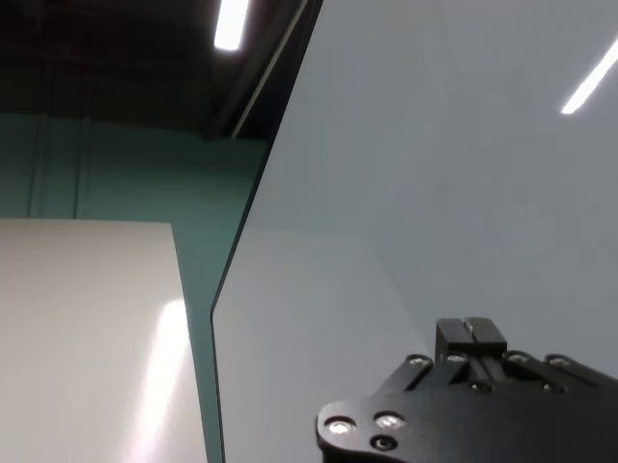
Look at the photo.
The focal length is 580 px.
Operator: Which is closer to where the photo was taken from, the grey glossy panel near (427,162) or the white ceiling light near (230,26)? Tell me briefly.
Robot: The grey glossy panel, it seems.
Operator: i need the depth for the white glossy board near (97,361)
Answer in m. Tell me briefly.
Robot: Close to 1.478 meters.
